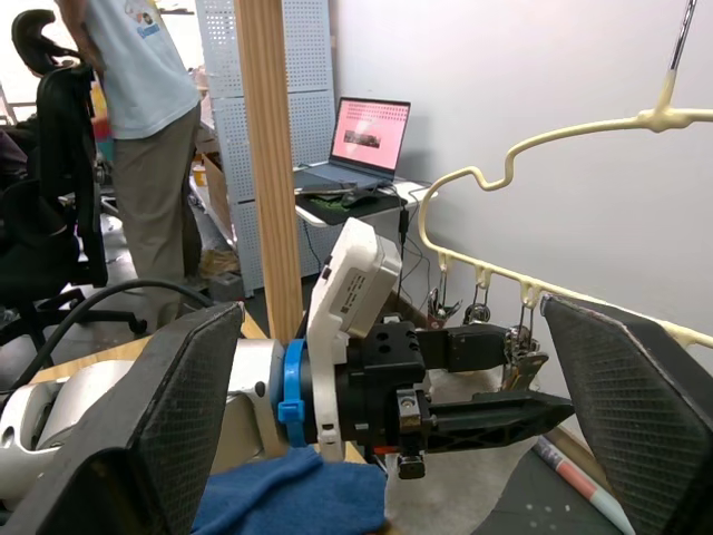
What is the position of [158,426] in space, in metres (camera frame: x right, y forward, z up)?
(-0.029, 0.064, -0.023)

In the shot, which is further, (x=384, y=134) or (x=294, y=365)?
(x=384, y=134)

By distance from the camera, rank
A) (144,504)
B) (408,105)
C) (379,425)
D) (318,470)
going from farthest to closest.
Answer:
(408,105) → (318,470) → (379,425) → (144,504)

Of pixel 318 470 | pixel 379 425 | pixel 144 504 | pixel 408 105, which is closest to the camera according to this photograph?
pixel 144 504

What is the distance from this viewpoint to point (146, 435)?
6.1 cm

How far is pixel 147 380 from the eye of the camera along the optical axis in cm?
6.9

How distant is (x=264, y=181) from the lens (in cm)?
65.4

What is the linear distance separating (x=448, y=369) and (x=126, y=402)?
0.20m

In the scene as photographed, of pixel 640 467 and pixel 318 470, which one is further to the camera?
pixel 318 470

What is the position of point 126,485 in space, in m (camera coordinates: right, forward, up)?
(-0.032, 0.060, -0.030)

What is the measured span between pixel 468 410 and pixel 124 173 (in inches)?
51.88

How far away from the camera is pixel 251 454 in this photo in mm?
203

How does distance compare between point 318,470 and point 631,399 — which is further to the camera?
point 318,470

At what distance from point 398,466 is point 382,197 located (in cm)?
102.4

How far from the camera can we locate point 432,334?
0.24 meters

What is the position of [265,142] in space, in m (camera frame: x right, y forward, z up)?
(-0.134, 0.641, 0.184)

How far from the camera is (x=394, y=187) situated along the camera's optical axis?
4.153ft

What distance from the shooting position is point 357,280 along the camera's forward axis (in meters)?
0.18

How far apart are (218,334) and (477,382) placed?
7.24 inches

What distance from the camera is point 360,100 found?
138.6cm

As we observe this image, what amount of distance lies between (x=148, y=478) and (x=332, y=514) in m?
0.38

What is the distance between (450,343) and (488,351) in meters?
0.02

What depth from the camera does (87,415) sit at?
0.07m
